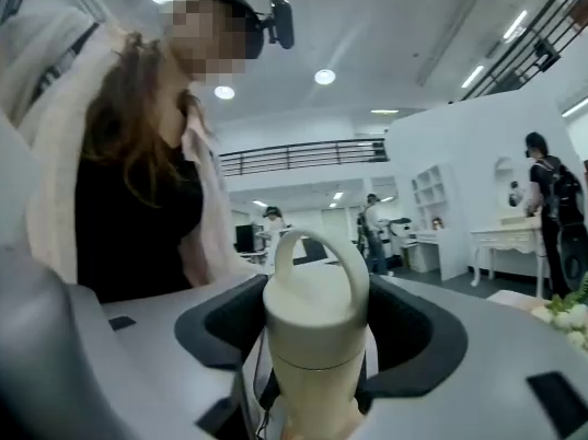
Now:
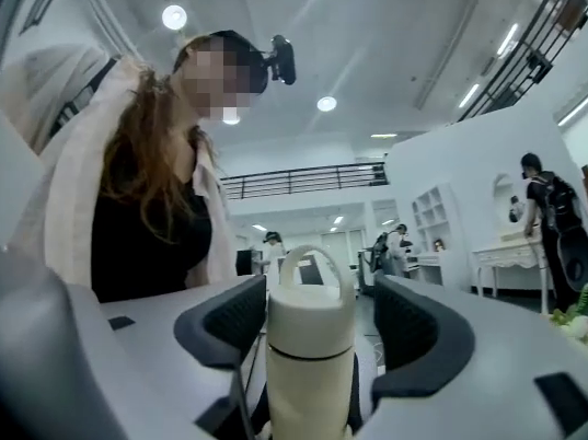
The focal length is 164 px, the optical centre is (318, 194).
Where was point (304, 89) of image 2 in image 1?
[301, 61]
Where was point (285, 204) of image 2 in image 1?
[284, 179]
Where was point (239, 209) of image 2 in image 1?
[238, 185]
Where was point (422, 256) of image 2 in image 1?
[420, 233]
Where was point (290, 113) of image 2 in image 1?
[288, 87]
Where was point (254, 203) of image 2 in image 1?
[253, 178]
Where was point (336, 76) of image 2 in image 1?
[334, 49]
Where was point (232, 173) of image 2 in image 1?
[230, 149]
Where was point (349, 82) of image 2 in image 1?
[348, 56]
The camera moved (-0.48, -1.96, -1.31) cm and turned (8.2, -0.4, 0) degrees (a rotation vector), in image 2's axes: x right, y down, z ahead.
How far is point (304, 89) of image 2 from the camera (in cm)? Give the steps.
In image 1: (301, 61)
Lens distortion: too large to triangulate
Estimated depth: about 456.5 cm
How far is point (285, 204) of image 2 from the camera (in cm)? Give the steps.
In image 1: (284, 179)
Lens distortion: small
Without the rotation = (284, 179) rotated by (-8.2, 0.4, 0) degrees = (285, 203)
Parallax in y = 203 - 204 = -1 px, too small to triangulate
Estimated depth: about 447.5 cm
